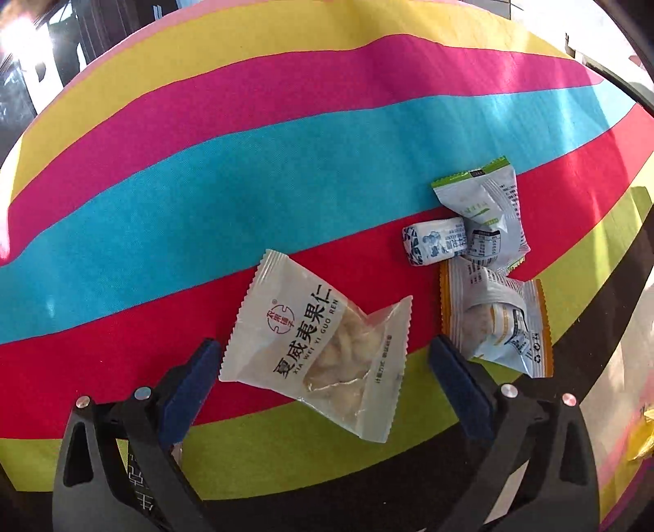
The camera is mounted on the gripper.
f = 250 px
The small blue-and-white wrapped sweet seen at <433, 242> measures 1.9 centimeters across.
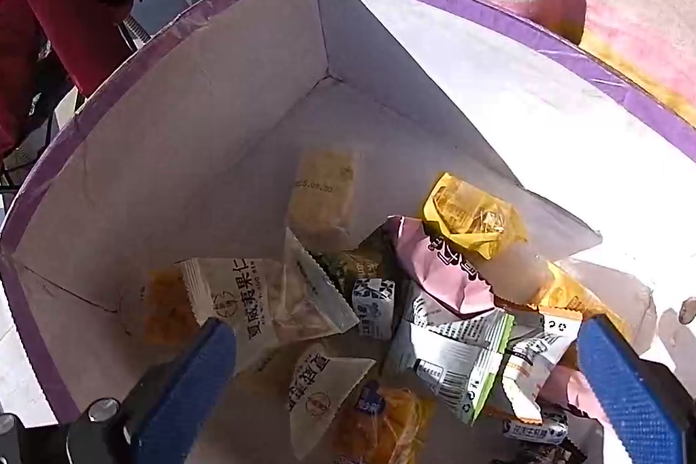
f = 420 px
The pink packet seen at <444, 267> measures 2.8 centimeters across.
